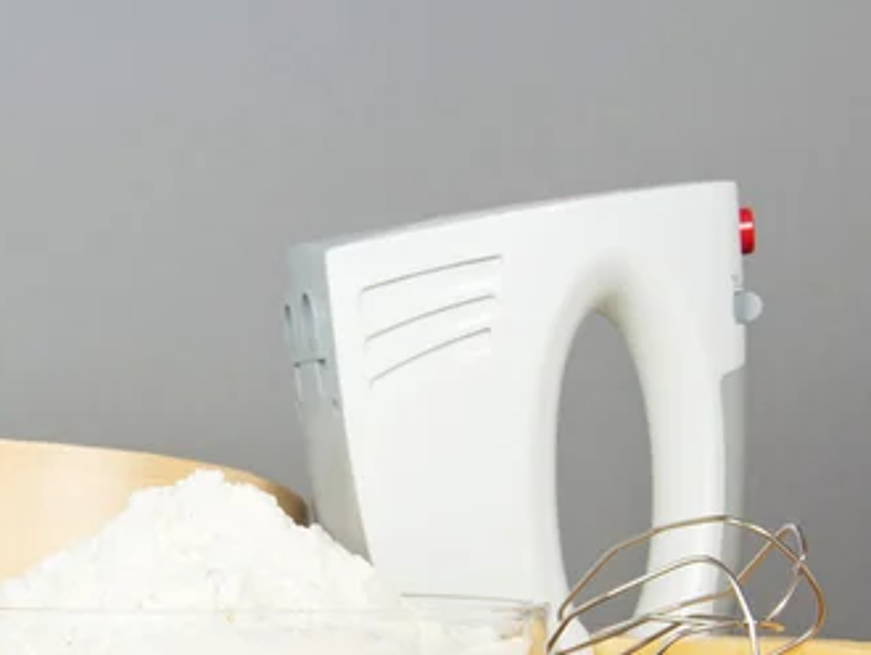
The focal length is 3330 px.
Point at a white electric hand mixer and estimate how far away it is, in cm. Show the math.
Location: (492, 389)
Opposite edges: (307, 431), (740, 347)
Size in pixels = √((740 − 307)² + (431 − 347)²) = 441 px
True size ≈ 14.5 cm
Depth = focal length × true size ÷ size in pixels = 3330 × 14.5 ÷ 441 = 109.5 cm
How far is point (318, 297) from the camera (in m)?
1.10
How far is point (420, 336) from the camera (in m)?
1.09
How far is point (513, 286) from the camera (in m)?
1.09
